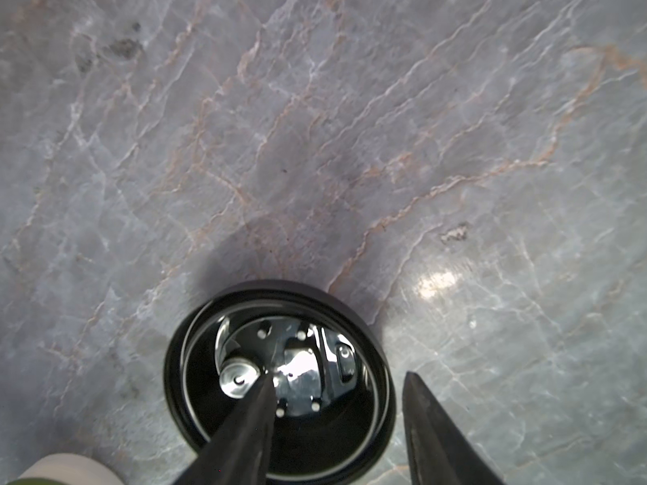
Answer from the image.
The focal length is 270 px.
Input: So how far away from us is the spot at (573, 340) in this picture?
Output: 114 millimeters.
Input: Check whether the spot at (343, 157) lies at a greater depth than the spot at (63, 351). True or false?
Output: False.
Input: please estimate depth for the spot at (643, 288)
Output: 105 millimeters.
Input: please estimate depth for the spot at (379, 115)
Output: 98 millimeters.
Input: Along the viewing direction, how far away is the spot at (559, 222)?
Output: 101 millimeters.
